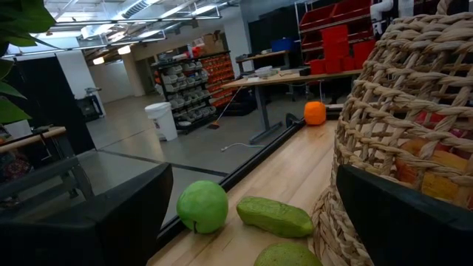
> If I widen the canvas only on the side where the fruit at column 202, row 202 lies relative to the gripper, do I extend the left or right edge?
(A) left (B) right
(A)
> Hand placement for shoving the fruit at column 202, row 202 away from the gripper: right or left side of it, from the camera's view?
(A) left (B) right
(B)
